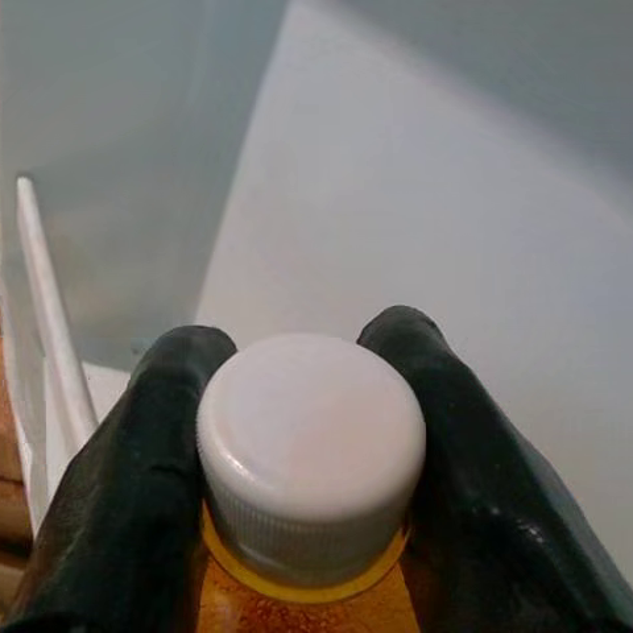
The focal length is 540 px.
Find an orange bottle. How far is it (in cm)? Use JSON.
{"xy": [303, 528], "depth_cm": 5.8}
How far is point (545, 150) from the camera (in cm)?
13.3
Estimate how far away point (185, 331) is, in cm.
8.3
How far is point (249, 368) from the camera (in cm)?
6.8
